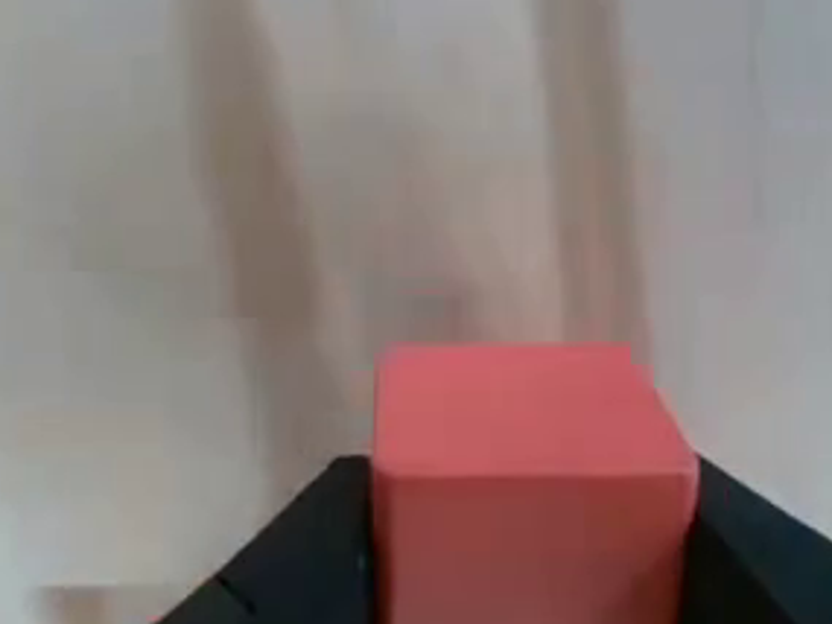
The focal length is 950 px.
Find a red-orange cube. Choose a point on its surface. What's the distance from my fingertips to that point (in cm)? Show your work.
Where the fingertips would meet: at (506, 492), depth ≈ 10.9 cm
Red-orange cube: at (529, 462), depth ≈ 8.2 cm
Forward = object depth − fingertip depth = 8.2 − 10.9 = -2.7 cm
Right of the fingertips ≈ -0.1 cm
Down from the fingertips ≈ -0.7 cm
Distance = √(forward² + right² + down²) = √((-2.7)² + (-0.1)² + (-0.7)²) = 2.8 cm
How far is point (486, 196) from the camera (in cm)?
12.1
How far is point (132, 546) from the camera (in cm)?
14.9
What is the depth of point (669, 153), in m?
0.116
